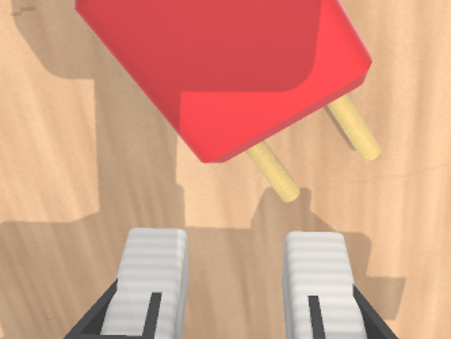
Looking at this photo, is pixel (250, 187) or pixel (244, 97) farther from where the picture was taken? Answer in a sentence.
Pixel (250, 187) lies farther out.
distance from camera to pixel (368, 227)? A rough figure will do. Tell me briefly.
Around 131 mm.
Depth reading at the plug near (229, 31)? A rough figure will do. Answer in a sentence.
The depth is 91 mm.
